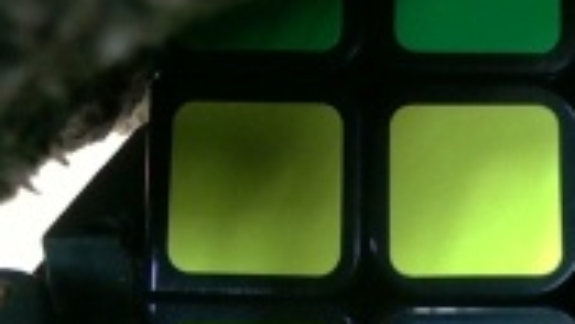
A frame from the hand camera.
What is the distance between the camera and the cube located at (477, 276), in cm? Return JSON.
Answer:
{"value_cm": 6.9}
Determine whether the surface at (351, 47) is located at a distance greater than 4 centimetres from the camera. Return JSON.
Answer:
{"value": true}
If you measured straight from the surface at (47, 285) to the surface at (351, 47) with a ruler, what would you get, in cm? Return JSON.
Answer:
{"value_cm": 4.0}
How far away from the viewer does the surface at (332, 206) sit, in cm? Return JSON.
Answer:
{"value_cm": 7.2}
